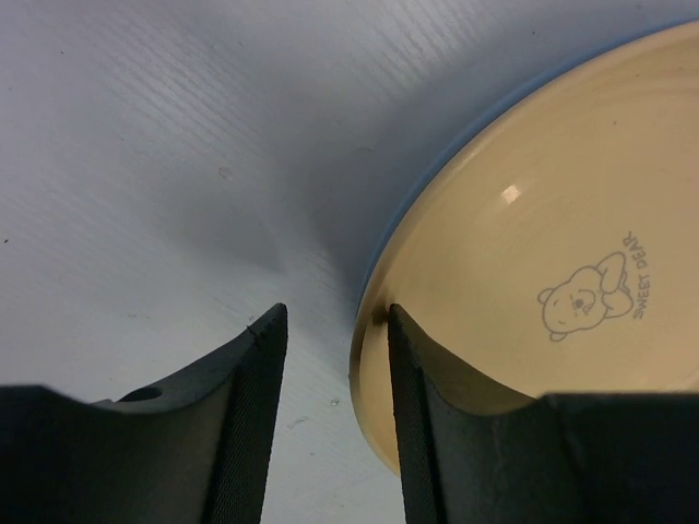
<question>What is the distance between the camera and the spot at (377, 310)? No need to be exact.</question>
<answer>The depth is 159 mm.</answer>
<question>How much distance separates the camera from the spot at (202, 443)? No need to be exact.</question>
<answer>It's about 72 mm away.</answer>
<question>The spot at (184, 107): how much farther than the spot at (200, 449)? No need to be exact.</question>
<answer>Approximately 60 mm.</answer>
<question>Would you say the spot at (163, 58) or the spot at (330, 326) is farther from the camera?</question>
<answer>Probably the spot at (330, 326).</answer>
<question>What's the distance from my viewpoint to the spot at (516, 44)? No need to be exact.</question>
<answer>Roughly 129 mm.</answer>
